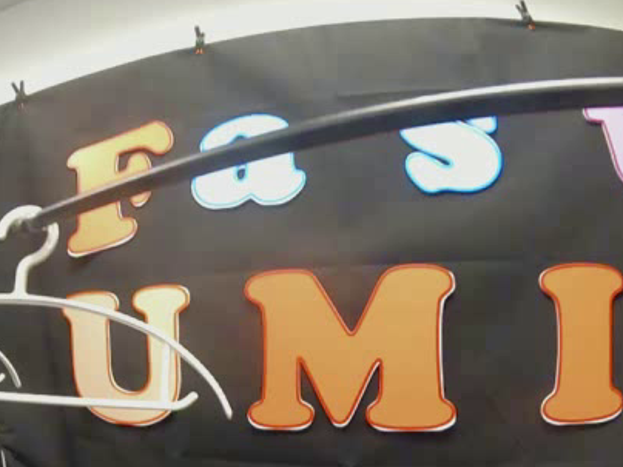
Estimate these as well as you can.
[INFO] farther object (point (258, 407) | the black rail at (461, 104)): point (258, 407)
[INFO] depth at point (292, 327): 88.7 centimetres
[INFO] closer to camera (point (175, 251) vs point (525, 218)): point (525, 218)
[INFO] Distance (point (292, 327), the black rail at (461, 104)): 69.4 centimetres
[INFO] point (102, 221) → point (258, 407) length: 60.9 centimetres
